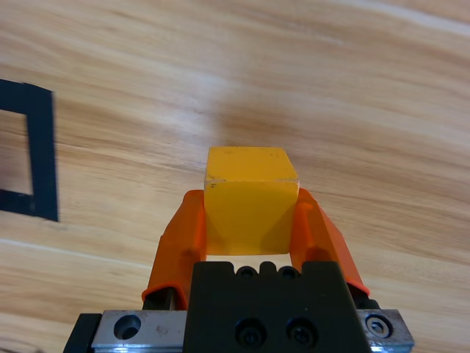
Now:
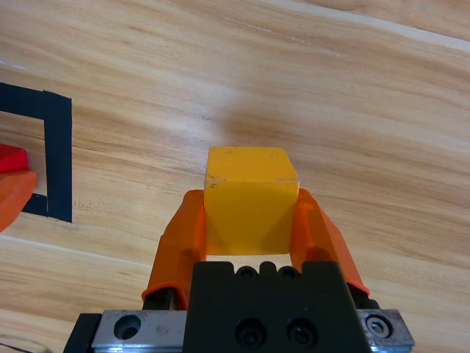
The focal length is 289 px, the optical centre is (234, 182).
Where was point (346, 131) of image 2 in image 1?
[348, 124]
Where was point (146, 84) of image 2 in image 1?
[134, 75]
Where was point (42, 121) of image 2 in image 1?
[23, 116]
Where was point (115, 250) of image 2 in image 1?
[106, 250]
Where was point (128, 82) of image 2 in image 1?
[115, 73]
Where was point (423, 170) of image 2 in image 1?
[426, 165]
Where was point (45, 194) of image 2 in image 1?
[28, 193]
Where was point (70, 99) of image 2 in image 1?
[52, 92]
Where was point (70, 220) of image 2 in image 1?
[56, 220]
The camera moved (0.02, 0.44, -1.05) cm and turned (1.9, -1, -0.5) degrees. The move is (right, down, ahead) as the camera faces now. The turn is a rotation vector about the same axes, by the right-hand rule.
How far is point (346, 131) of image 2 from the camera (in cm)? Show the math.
Same point in image 1: (348, 124)
Lens distortion: small
Without the rotation = (348, 124) rotated by (-1.9, 1, 0.5) degrees = (354, 135)
Parallax in x = 354 - 346 = 8 px, too small to triangulate
Estimated depth ~ 19.7 cm
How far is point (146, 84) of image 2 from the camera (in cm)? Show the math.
Same point in image 1: (134, 75)
Lens distortion: small
Without the rotation = (134, 75) rotated by (-1.9, 1, 0.5) degrees = (142, 86)
Parallax in x = 142 - 146 = -4 px, too small to triangulate
Estimated depth ~ 19.0 cm
